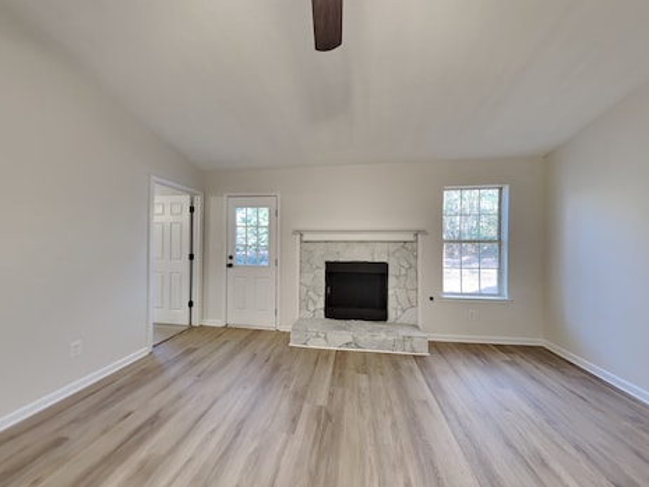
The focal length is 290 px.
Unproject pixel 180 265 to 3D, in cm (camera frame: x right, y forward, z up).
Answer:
(-212, 421, -33)

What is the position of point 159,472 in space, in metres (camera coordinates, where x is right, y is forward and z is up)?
(-0.90, 1.55, -1.25)

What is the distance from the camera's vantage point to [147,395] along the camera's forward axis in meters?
2.34

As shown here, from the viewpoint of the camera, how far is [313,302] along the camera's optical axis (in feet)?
13.3

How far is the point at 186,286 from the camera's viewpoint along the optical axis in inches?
166

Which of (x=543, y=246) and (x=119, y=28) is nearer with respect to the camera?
(x=119, y=28)

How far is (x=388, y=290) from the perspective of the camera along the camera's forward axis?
3.89 metres

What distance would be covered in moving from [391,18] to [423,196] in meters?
2.26

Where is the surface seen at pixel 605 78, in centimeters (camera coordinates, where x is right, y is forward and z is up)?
(228, 235, 134)

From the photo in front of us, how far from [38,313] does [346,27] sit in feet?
10.2

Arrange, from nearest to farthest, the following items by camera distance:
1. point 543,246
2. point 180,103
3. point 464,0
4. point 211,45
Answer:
point 464,0
point 211,45
point 180,103
point 543,246

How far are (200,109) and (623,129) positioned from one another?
13.0 ft

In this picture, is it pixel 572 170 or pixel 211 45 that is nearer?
pixel 211 45

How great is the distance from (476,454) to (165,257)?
4290 millimetres

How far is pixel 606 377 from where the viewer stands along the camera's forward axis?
2.68 metres

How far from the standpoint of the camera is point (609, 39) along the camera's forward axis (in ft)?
6.68

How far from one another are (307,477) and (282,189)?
3382mm

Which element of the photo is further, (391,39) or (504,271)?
(504,271)

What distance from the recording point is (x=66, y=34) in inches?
85.2

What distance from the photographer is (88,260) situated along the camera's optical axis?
256 centimetres

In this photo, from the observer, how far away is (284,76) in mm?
2479

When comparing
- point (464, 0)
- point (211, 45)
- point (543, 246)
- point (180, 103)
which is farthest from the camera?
point (543, 246)

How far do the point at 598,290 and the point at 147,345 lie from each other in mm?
4759
